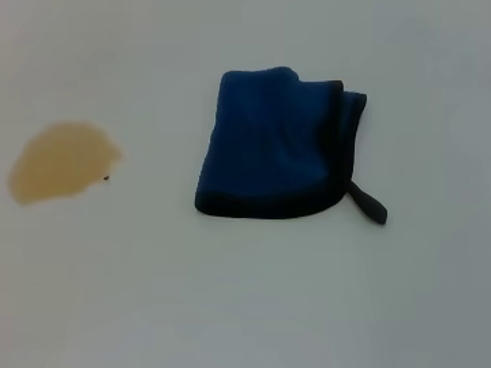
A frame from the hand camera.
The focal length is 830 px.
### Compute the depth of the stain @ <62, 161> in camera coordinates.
0.601 metres

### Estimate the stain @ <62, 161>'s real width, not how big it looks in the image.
0.079 metres

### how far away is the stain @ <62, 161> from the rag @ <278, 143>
0.158 metres

